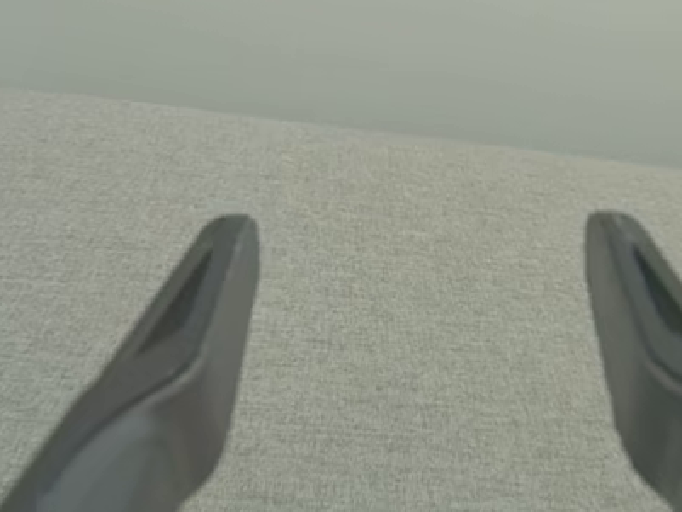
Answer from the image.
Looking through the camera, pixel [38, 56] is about 71.2 centimetres away.
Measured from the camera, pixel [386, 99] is 71.2 centimetres away.
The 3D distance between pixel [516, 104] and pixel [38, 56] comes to 41.5 centimetres.
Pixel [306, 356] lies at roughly 30.4 centimetres from the camera.
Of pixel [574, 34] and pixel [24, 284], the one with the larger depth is pixel [574, 34].
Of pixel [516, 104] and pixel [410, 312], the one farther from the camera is pixel [516, 104].
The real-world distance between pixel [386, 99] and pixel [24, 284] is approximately 44.8 centimetres.
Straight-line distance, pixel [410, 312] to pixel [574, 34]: 42.9 centimetres.
